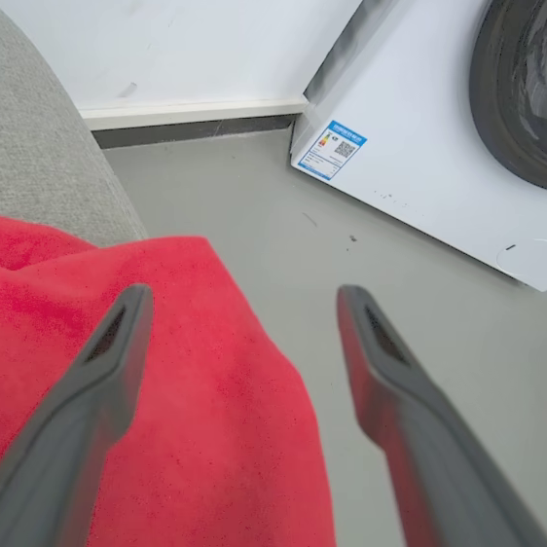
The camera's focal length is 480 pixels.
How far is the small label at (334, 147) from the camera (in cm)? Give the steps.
True span ≈ 9.8 cm
Opposite edges: (313, 173), (349, 130)
Span in the image = √((349 − 313)² + (173 − 130)²) = 56 px
Depth = focal length × true span ÷ span in the image = 480 × 9.8 ÷ 56 = 84.0 cm
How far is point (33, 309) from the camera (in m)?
0.14
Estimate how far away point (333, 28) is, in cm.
72.1
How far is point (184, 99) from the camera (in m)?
0.70
